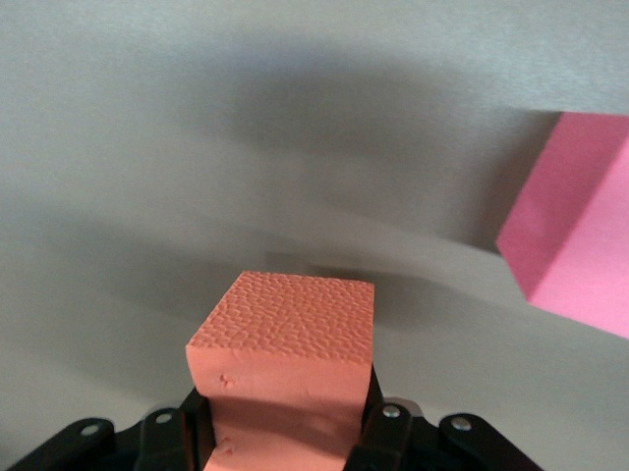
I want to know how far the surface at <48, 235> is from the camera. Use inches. 9.2 in
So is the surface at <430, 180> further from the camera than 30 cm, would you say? No
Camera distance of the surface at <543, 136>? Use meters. 0.151 m
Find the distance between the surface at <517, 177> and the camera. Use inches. 6.3 in
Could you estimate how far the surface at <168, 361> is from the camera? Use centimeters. 24.6 cm
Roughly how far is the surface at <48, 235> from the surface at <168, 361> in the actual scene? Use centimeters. 10.9 cm
